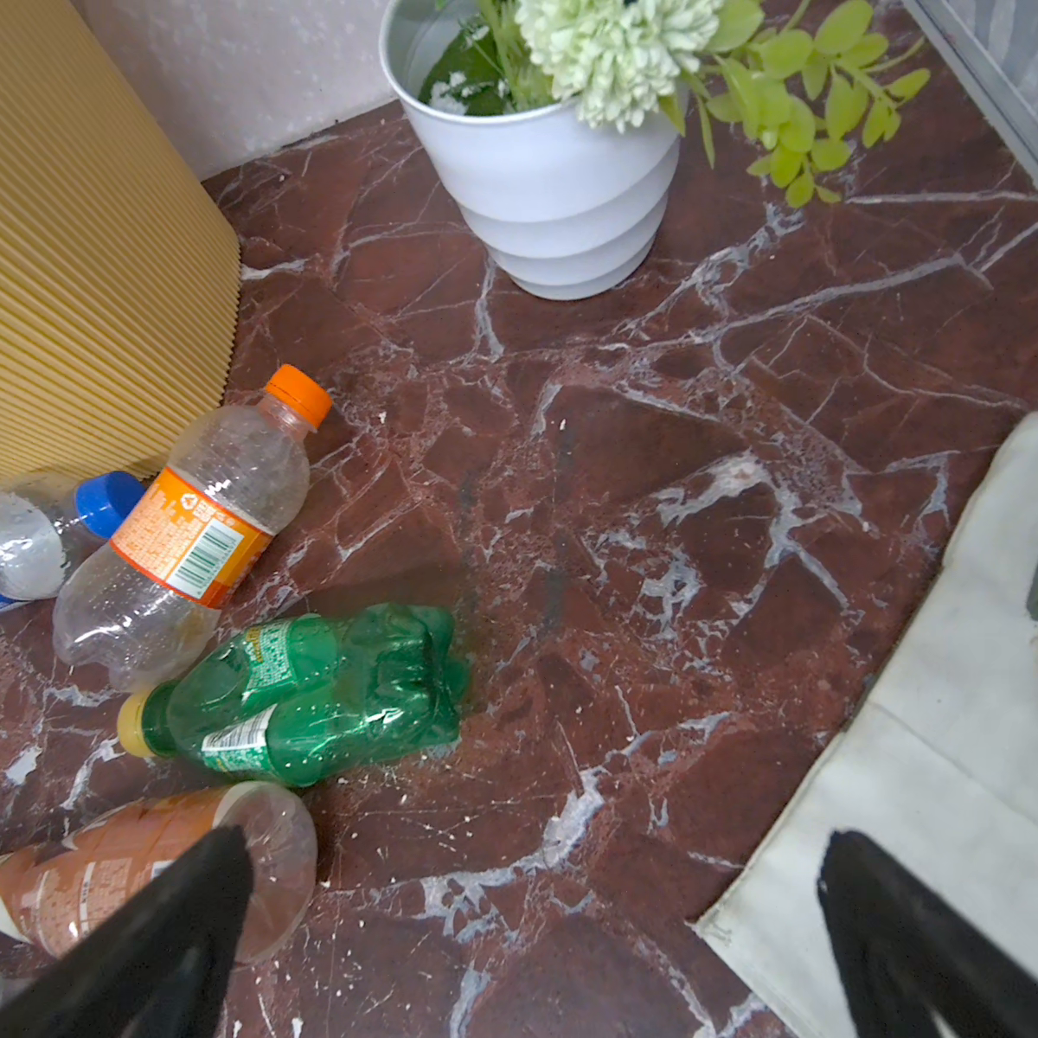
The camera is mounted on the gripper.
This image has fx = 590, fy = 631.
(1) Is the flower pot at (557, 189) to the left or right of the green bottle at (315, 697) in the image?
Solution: right
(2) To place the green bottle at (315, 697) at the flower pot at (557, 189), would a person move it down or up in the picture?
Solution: up
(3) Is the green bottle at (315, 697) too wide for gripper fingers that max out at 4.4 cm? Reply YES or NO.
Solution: YES
